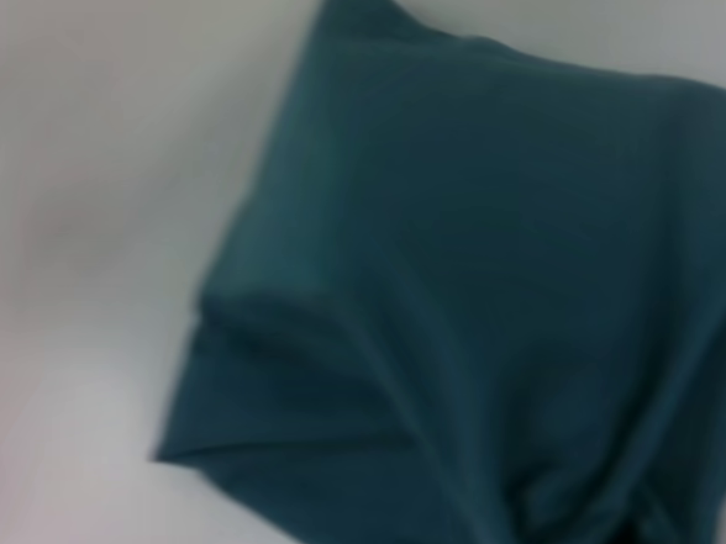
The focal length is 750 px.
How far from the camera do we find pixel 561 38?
1.262 feet

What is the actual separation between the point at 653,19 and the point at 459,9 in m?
0.100

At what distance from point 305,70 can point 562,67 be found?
0.460 ft

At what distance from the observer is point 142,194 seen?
0.429 m

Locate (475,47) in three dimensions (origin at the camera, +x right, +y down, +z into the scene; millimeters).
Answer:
(59, -118, 397)

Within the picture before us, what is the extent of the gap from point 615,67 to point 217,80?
0.728 ft

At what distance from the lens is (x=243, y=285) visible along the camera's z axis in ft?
1.240

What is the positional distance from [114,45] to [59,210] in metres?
0.116

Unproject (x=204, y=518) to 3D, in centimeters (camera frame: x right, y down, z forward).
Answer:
(-7.3, 11.4, 34.7)

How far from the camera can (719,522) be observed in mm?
291

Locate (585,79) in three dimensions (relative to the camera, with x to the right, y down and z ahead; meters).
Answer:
(0.110, -0.095, 0.371)

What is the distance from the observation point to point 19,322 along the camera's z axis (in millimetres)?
421

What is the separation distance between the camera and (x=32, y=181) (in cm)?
45.7

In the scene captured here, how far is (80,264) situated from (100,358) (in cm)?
6.0

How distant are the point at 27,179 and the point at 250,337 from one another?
0.190 metres

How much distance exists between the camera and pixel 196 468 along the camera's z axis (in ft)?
1.173

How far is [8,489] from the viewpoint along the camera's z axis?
1.260 feet

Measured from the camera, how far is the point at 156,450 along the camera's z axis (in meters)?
0.368
